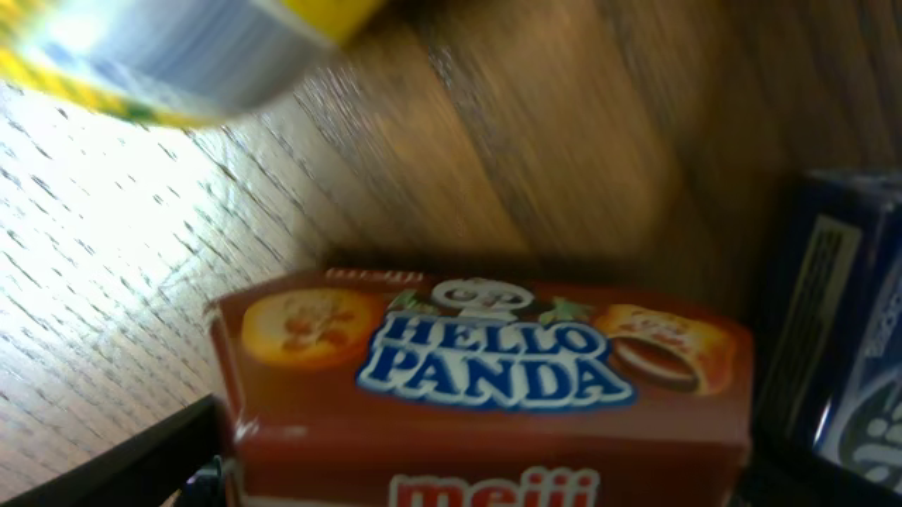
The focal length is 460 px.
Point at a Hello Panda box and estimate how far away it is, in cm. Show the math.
Position in the image: (427, 392)
Endpoints: (221, 387), (750, 387)
Size in pixels = 750 - 221 = 529 px
Real size ≈ 6.9 cm
Depth = focal length * real size / size in pixels = 460 * 6.9 / 529 = 6.0 cm
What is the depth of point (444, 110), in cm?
7.7
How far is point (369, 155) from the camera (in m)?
0.079
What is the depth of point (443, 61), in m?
0.074
